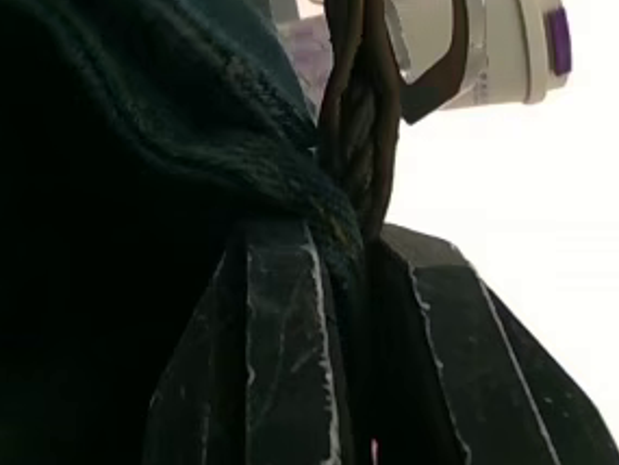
Question: is the surface at 476,400 closer than 5 centimetres to the camera
Write 1 for yes and 0 for no.
Answer: 0

Question: The surface at 500,361 and the surface at 452,259: distance (cm)? Just the number.
Answer: 1.4

Question: How far apart are the surface at 476,400 and the surface at 172,372 in real space, point to point (cm)? Just the number.
Answer: 2.5

Question: What is the distance between the camera and the surface at 235,211 (cm)? Just the number.
Answer: 9.3

Question: Quick one: depth of the surface at 500,361 (cm)? Just the number.
Answer: 7.3

